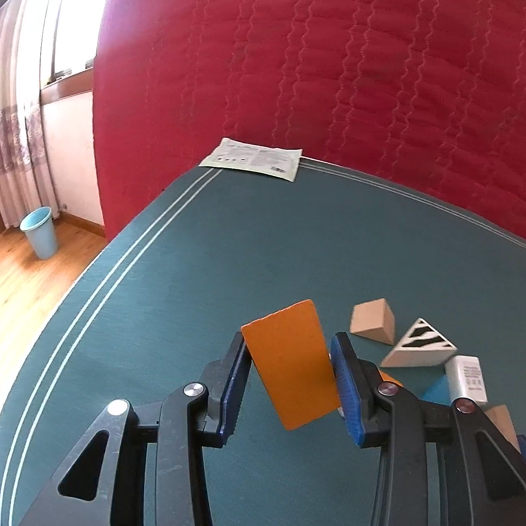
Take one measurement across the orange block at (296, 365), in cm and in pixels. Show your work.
Physical size ≈ 2.9 cm
Opposite edges: (262, 380), (327, 352)
Apparent size = √((327 − 262)² + (380 − 352)²) = 71 px
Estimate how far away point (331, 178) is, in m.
0.394
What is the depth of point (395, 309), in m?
0.229
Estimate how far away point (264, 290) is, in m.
0.222
